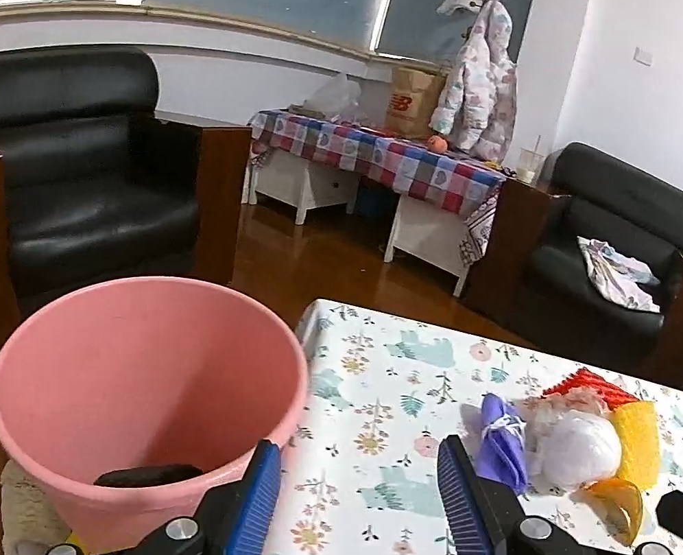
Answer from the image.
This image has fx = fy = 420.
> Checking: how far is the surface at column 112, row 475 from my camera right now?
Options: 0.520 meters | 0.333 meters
0.333 meters
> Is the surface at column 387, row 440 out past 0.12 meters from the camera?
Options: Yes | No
Yes
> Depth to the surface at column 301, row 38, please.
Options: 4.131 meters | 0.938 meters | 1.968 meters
1.968 meters
